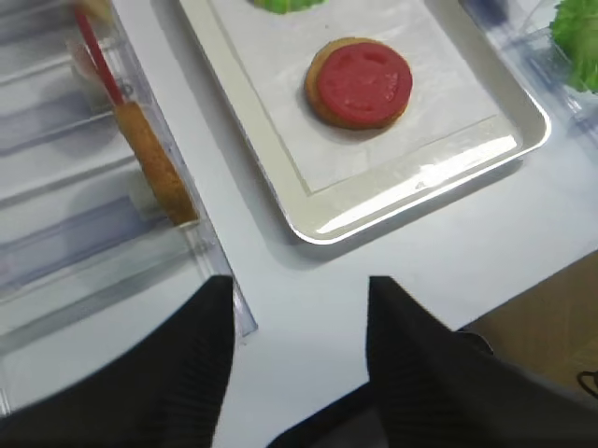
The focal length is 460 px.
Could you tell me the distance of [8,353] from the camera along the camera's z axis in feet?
1.081

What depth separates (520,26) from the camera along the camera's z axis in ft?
1.579

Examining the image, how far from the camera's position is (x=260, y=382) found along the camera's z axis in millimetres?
335

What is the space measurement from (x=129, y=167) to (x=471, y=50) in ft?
1.107

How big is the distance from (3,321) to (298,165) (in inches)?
10.00

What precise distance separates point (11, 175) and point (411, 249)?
13.21 inches

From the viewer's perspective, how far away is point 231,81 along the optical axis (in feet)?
1.398

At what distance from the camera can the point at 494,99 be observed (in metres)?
0.439

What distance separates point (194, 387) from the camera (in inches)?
3.17

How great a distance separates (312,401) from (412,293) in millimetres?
114

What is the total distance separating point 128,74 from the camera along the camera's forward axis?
422 mm

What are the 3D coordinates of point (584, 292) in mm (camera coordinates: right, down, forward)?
(729, 232, 1184)

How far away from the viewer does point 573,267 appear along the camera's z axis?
39.2 centimetres

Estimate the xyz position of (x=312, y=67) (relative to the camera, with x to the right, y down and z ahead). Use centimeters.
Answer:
(1.1, -12.3, 41.8)

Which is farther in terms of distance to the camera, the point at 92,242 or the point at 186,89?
the point at 186,89

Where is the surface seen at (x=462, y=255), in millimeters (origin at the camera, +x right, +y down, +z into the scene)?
(135, 44, 384)

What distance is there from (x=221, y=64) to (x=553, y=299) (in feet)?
3.625

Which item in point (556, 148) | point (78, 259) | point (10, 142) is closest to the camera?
point (78, 259)

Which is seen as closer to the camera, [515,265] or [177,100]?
[515,265]

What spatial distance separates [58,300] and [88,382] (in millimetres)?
317

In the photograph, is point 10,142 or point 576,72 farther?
point 576,72

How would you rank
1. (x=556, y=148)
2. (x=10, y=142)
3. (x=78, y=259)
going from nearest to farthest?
(x=78, y=259) → (x=10, y=142) → (x=556, y=148)

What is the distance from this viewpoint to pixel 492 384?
6.9 centimetres
